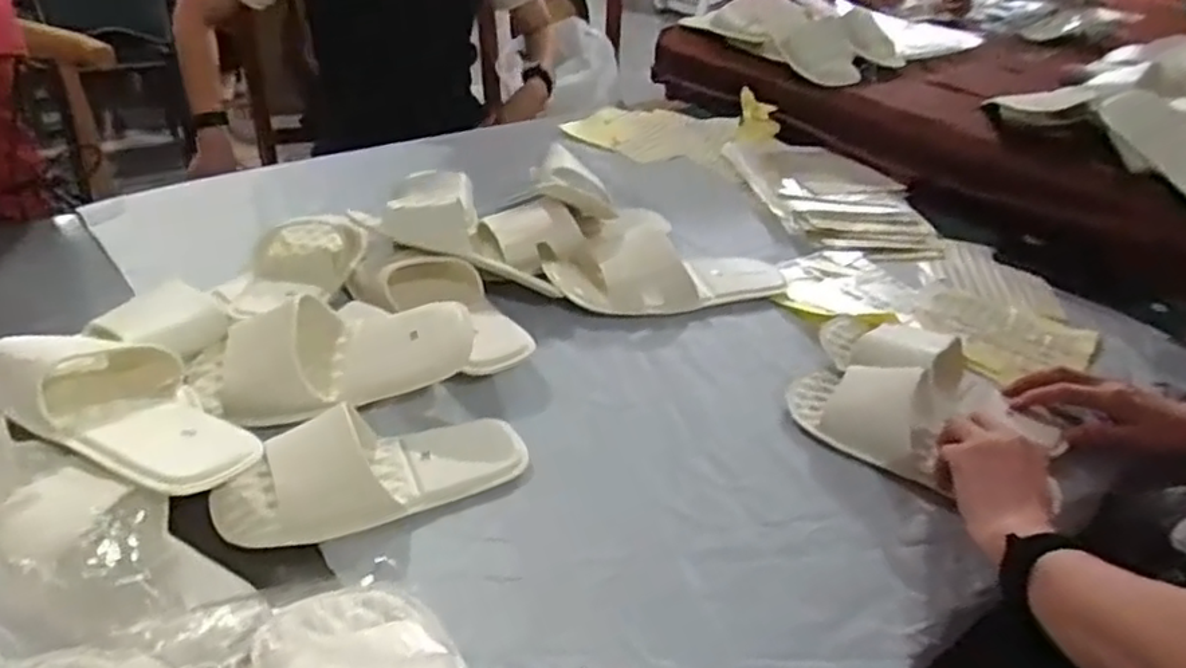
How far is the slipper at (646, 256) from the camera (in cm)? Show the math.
Opposite edges: (546, 277), (775, 266)
Real size across the view ≈ 25.0 cm
Size in pixels = √((775 − 546)² + (277 − 266)²) = 229 px
Focal length ≈ 800 px
Depth = focal length × real size / size in pixels = 800 × 25.0 / 229 = 87.3 cm
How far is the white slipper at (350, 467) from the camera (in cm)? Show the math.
Opposite edges: (211, 521), (509, 424)
Real size across the view ≈ 24.1 cm
Size in pixels = √((509 − 211)² + (521 − 424)²) = 313 px
Depth = focal length × real size / size in pixels = 800 × 24.1 / 313 = 61.6 cm
